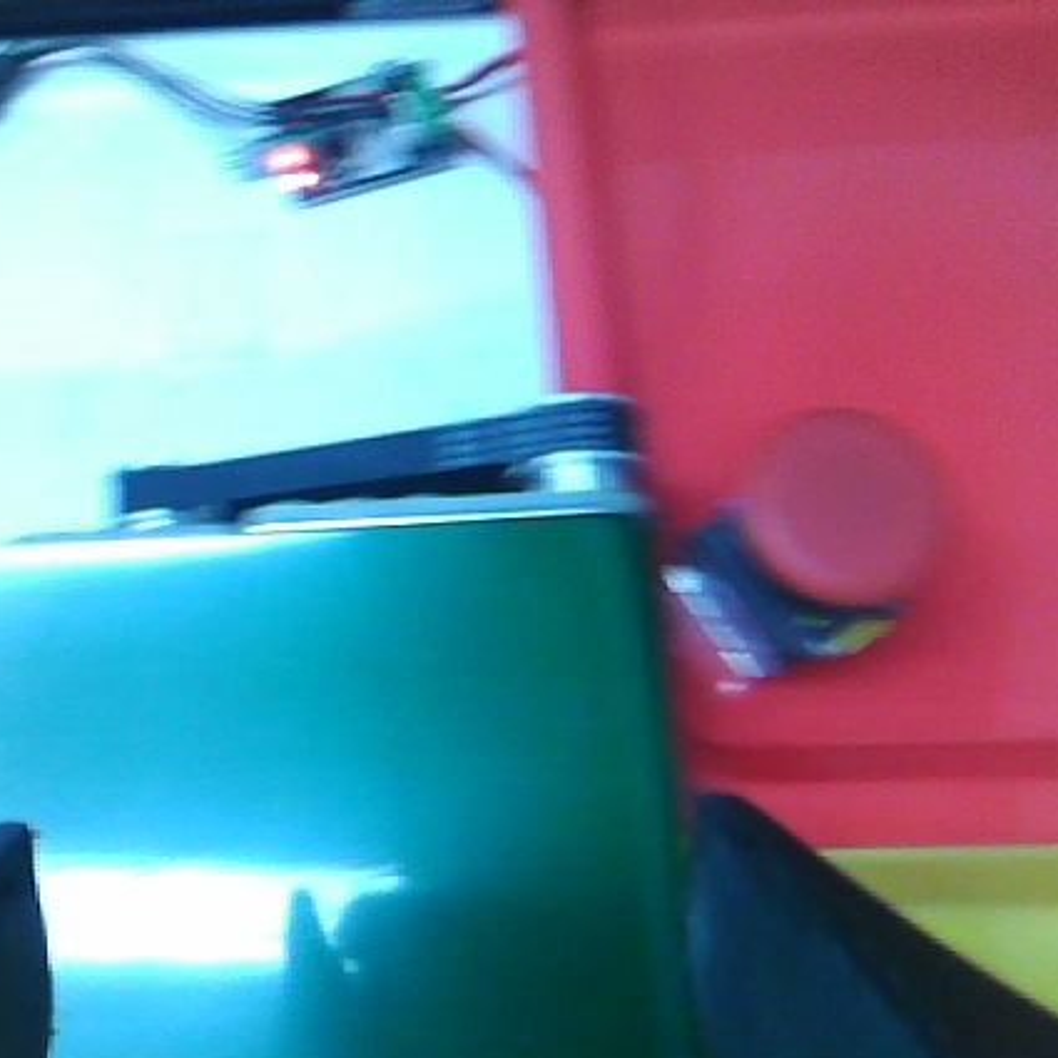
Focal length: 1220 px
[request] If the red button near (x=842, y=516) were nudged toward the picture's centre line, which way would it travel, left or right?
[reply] left
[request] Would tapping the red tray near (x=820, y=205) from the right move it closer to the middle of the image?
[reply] yes
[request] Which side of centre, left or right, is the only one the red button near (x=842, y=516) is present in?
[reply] right
